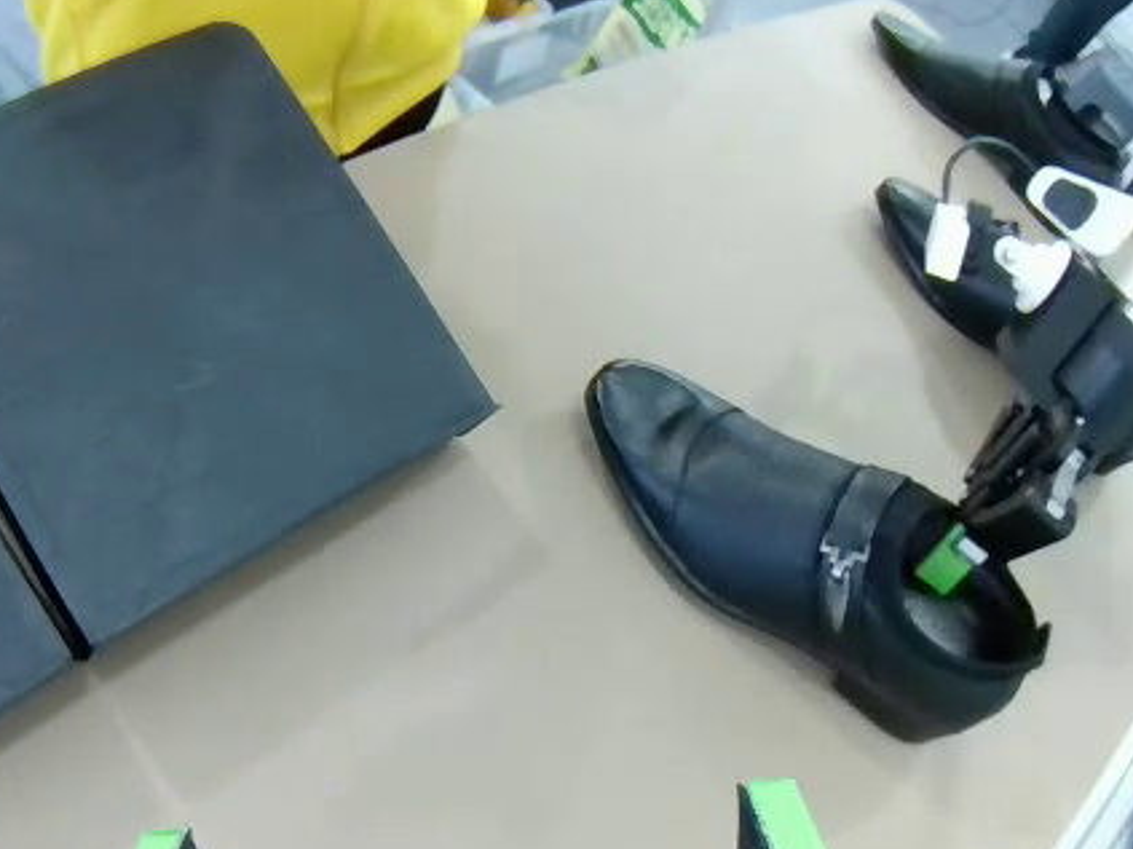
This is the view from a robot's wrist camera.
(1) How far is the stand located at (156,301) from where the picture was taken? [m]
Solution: I'd estimate 0.404m.
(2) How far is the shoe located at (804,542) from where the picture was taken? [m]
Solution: I'd estimate 0.449m.
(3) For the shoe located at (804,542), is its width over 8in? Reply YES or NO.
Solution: NO
